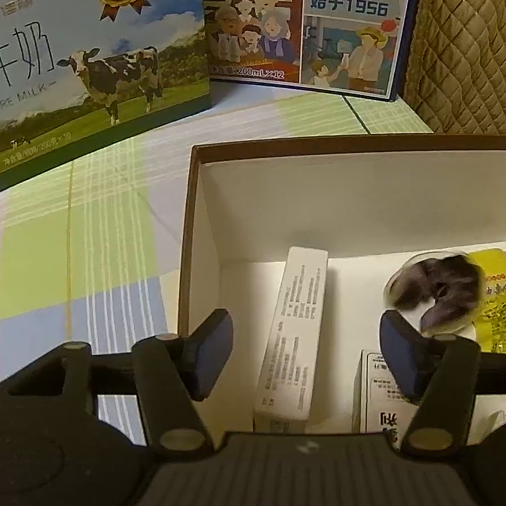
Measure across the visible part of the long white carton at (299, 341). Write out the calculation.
Actual size ≈ 2.7 cm
Edge pixels: (268, 337), (318, 344)
Size in the image = √((318 - 268)² + (344 - 337)²) = 50 px
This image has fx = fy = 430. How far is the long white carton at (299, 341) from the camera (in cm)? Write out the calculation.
Distance from the camera = focal length · actual size / size in the image = 430 · 2.7 / 50 = 23.2 cm
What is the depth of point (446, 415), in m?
0.067
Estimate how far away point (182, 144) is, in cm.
39.9
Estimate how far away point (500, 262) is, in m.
0.295
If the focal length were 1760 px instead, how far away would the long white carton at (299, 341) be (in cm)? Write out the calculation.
Distance from the camera = focal length · actual size / size in the image = 1760 · 2.7 / 50 = 95.0 cm
